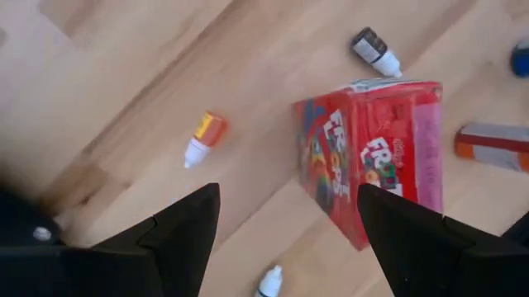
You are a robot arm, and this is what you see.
If the red cereal box at column 372, row 166 stays put, which way does the orange-capped bottle at column 205, row 136 go to reach it, right or left? Answer: right
Imagine the robot picked up the dark bottle at column 374, row 49 and placed it at the red cereal box at column 372, row 166. Would it have moved the object closer to the camera or farther from the camera? Answer: closer
Which is true of the orange-capped bottle at column 205, row 136 compared with the red cereal box at column 372, row 166: it is farther from the camera, or it is closer to the camera? Answer: farther
Can you tell me if the orange-capped bottle at column 205, row 136 is narrow enough for a gripper that opens to 30 millimeters? Answer yes or no. Answer: yes
Camera stays still; the dark bottle at column 374, row 49 moves. Right or left to be horizontally centred? Answer: left
I need the image direction: is the dark bottle at column 374, row 49 up or down from the orange-capped bottle at column 205, row 136 in this shot? Answer: up
Picture-wise, is the red cereal box at column 372, row 166 up or down from the dark bottle at column 374, row 49? Answer: down
